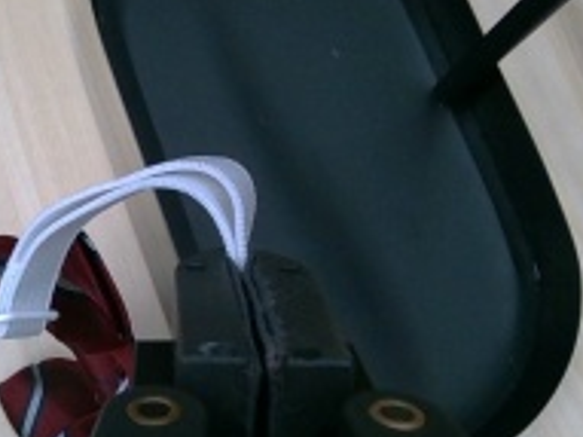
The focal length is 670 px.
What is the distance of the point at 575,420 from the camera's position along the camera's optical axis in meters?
0.310

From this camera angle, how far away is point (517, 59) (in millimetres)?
344

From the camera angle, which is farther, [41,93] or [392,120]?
[392,120]

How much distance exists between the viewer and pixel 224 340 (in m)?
0.079

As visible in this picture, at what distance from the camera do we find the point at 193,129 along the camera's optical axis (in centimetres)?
30.2

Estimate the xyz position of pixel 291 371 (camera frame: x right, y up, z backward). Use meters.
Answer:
(0.000, -0.017, -0.075)

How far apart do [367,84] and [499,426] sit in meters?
0.160

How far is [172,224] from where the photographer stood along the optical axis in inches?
11.43

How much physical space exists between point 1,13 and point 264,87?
0.129 meters

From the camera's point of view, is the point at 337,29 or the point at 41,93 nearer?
the point at 41,93

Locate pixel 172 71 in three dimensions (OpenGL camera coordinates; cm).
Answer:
(-5.6, 6.8, -30.6)

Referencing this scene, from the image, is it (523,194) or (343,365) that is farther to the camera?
(523,194)

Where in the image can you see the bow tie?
(59,331)

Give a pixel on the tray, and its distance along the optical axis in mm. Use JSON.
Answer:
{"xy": [257, 56], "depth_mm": 316}

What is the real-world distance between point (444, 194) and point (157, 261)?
13.3cm

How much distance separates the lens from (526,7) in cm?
24.8

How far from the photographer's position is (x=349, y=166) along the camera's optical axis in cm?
31.2

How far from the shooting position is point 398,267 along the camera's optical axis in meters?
0.306

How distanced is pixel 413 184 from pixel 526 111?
0.068 m

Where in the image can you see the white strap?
(62,230)
